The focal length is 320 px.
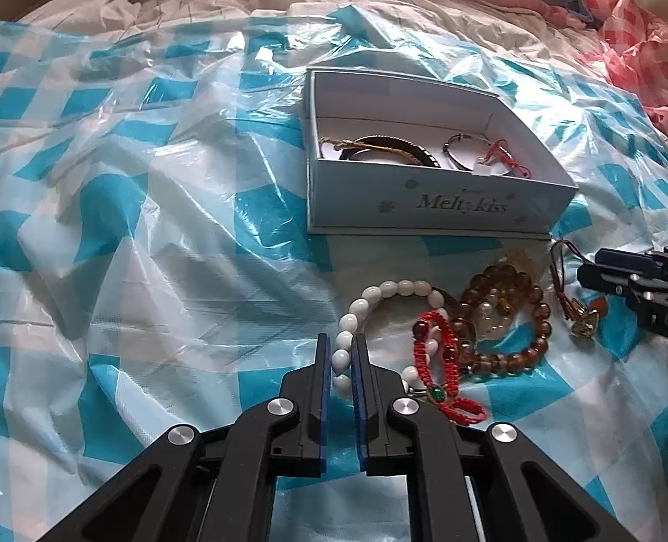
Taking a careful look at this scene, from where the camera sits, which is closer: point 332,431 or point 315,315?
point 332,431

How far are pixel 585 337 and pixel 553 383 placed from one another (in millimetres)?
52

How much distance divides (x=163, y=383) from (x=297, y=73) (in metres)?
0.331

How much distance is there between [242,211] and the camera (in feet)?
0.554

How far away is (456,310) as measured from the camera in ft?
0.519

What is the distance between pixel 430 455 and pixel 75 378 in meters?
0.169

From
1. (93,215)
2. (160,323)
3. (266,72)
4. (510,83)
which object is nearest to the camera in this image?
(160,323)

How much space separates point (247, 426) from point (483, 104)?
30.7 cm

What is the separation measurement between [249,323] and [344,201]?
78 millimetres

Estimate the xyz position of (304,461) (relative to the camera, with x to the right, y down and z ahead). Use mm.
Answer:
(-7, 46, 68)

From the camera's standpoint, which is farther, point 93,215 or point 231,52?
point 231,52

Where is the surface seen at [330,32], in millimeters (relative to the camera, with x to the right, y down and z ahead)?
(-5, -331, 358)

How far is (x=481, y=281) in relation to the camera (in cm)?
16.8

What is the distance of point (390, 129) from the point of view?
255mm

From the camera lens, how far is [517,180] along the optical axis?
15.7 centimetres

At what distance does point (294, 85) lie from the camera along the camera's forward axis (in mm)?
284

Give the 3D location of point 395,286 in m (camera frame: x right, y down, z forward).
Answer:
(0.031, 0.008, 0.160)

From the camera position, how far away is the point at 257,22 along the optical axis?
0.361m

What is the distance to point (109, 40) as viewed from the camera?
31.9 cm

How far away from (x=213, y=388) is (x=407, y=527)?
3.96 inches

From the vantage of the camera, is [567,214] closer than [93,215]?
No

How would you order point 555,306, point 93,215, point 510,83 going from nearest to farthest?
point 93,215, point 555,306, point 510,83

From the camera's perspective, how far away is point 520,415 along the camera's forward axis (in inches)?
5.09
